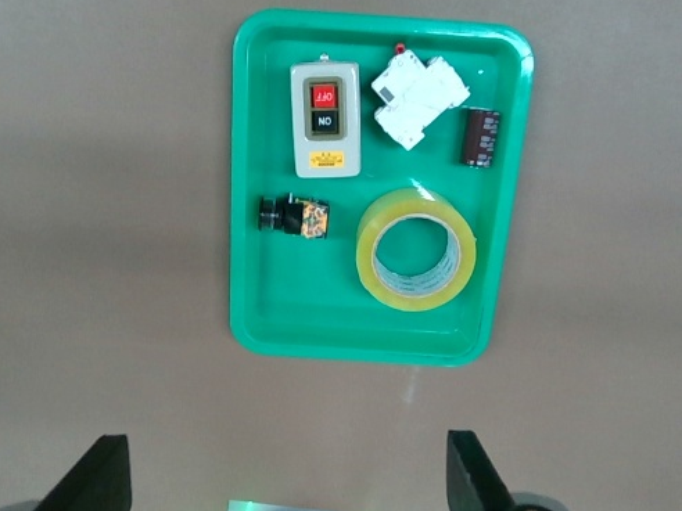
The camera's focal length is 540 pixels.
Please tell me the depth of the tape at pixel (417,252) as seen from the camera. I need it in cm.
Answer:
Close to 54.8 centimetres.
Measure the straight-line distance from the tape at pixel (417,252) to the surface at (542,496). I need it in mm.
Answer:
About 348 millimetres apart.
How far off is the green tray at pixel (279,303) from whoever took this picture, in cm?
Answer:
I'd say 56.5 centimetres.
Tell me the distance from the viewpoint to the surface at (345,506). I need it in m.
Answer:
Roughly 0.654 metres.
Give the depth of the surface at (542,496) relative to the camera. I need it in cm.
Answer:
Estimated at 65.1 centimetres.
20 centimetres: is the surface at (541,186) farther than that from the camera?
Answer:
Yes
